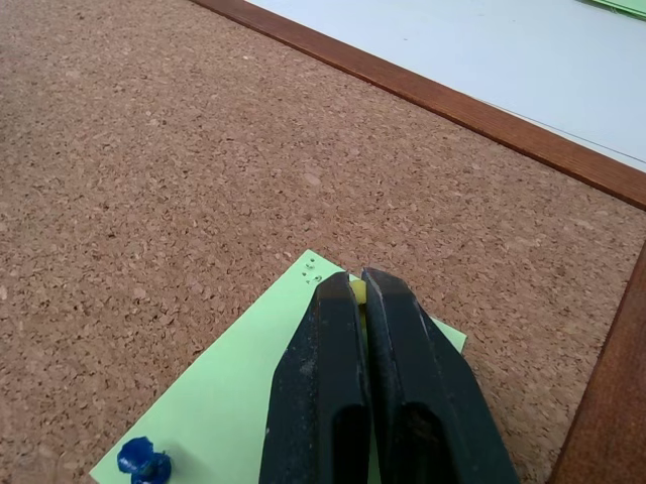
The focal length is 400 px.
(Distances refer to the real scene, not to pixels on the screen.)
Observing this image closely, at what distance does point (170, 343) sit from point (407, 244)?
2.84 inches

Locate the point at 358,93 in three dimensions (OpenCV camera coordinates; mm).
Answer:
(17, -64, 170)

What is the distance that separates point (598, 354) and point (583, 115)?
0.134 metres

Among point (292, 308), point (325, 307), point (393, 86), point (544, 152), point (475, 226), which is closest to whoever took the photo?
point (325, 307)

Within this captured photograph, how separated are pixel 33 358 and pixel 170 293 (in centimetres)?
3.4

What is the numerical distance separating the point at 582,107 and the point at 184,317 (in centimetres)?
20.3

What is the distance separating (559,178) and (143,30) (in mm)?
200

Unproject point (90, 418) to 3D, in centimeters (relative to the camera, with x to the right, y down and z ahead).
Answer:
(-5.1, 3.9, 8.7)

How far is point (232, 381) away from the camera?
9.4 cm

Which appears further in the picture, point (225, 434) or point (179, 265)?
point (179, 265)

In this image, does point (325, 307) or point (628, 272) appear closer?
point (325, 307)

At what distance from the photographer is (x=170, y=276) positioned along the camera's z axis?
0.110m

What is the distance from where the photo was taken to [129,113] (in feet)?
0.505

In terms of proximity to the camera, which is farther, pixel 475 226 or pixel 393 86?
pixel 393 86

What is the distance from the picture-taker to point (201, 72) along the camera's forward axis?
17.4 centimetres

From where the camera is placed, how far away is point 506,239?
0.407 ft

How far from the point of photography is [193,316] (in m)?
0.104

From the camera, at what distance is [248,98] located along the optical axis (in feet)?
0.536

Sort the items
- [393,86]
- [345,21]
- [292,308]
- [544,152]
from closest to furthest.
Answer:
[292,308] < [544,152] < [393,86] < [345,21]

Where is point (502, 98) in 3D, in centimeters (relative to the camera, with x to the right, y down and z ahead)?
(8.9, -7.0, 19.0)

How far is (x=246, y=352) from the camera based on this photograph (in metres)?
0.098

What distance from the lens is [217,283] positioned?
4.33 inches

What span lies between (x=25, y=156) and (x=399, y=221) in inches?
5.13
